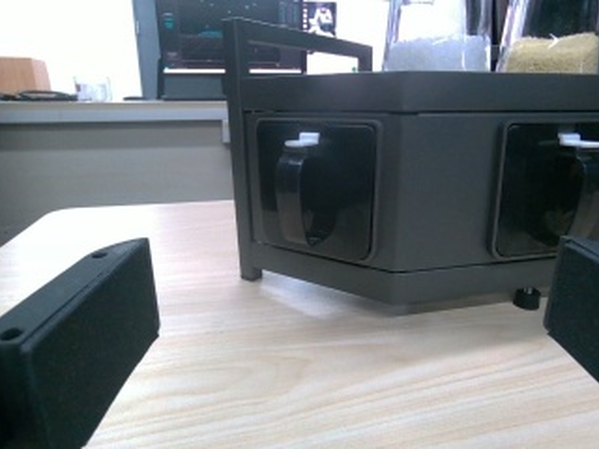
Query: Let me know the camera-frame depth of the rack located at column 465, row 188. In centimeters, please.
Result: 20.8 cm
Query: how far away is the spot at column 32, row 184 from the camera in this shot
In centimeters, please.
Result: 152.5 cm
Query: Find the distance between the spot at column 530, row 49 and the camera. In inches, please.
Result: 9.7 in
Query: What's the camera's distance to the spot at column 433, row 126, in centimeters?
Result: 19.5 cm
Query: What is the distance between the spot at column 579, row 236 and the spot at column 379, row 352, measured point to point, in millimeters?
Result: 119 mm
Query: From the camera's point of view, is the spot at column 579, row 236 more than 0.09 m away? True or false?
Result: True
